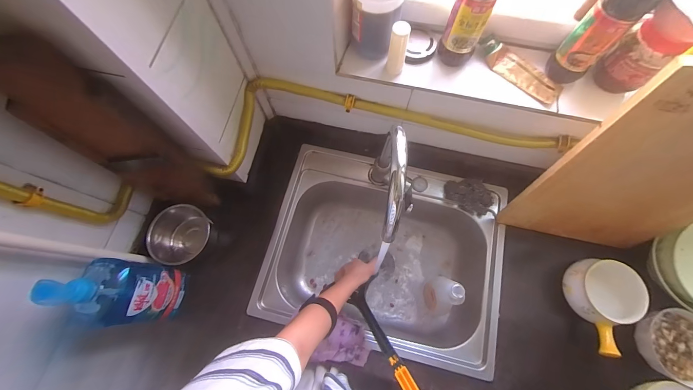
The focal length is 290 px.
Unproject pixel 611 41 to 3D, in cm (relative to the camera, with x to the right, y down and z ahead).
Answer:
(39.8, -23.1, 44.0)

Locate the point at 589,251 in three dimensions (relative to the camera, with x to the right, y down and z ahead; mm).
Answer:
(610, 141, 735)

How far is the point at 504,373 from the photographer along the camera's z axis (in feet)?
2.060

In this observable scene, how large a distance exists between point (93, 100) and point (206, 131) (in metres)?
0.165

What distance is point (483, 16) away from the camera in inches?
17.94

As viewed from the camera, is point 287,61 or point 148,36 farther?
point 287,61

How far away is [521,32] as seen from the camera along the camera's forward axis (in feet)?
1.712

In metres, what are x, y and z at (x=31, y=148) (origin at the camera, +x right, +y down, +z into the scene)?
(-0.448, -0.066, 0.416)

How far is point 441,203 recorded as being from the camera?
2.511 feet

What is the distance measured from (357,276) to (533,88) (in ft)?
1.610

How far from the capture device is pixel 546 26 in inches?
19.85

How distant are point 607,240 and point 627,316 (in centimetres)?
17.1

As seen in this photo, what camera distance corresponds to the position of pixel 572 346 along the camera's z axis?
66.9cm

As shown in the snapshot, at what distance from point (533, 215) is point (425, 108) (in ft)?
1.115

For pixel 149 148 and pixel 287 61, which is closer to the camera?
pixel 149 148

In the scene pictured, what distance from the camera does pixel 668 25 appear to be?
419mm

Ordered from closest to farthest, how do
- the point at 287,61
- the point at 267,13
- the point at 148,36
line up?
the point at 148,36
the point at 267,13
the point at 287,61

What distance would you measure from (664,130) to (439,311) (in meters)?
0.513

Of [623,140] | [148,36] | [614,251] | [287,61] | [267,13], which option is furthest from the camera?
[614,251]

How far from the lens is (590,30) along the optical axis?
448 millimetres

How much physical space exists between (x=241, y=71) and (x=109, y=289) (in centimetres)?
45.4

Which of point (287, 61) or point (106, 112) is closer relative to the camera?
point (106, 112)

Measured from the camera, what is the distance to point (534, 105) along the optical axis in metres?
0.526
